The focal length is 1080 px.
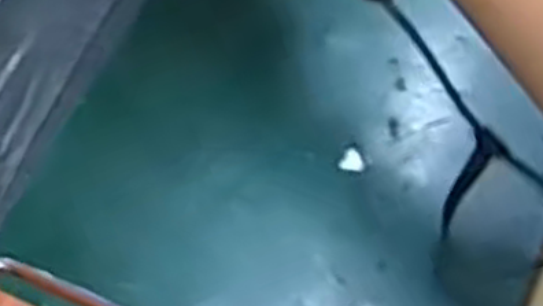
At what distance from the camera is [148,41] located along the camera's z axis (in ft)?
2.038

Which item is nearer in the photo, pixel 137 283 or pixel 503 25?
pixel 503 25

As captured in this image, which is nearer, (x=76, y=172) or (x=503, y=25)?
(x=503, y=25)

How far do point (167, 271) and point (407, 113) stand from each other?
16.3 cm

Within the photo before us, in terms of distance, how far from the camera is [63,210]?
1.857 feet

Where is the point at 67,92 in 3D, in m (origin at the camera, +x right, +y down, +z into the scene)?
(-0.114, -0.034, 0.602)

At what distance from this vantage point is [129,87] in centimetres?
60.5

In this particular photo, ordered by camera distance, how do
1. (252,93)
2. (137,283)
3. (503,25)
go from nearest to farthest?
1. (503,25)
2. (137,283)
3. (252,93)

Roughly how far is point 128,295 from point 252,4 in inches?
7.62

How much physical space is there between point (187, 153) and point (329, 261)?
97 millimetres

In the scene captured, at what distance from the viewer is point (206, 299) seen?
0.547m

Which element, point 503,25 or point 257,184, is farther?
point 257,184

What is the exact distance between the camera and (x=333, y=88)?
0.614m

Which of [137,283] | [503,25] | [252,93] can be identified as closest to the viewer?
[503,25]

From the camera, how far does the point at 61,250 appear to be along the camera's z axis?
55.6cm

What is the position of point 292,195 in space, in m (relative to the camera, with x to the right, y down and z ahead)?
(0.011, 0.023, 0.580)

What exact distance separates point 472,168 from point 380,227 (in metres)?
0.062

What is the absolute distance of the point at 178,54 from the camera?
618 mm

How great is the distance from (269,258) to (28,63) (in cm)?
17.9

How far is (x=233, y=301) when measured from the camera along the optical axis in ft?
1.799

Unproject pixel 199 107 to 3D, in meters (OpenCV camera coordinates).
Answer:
(-0.040, -0.025, 0.601)

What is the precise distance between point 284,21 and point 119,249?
17.0cm

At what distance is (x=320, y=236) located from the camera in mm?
569
